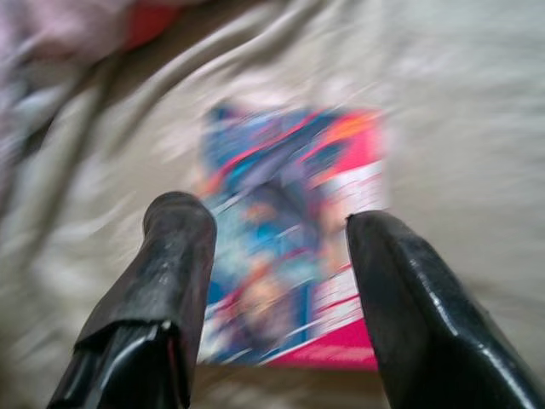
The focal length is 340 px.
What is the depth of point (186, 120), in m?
0.311
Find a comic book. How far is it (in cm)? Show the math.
Pixel: (290, 172)
Opposite edges: (285, 365), (294, 110)
Span in pixels = √((294 − 285)² + (365 − 110)²) = 255 px
Real span ≈ 20.9 cm
Depth = focal length × real span / span in pixels = 340 × 20.9 / 255 = 27.9 cm
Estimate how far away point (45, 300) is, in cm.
25.4
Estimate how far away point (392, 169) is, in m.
0.291
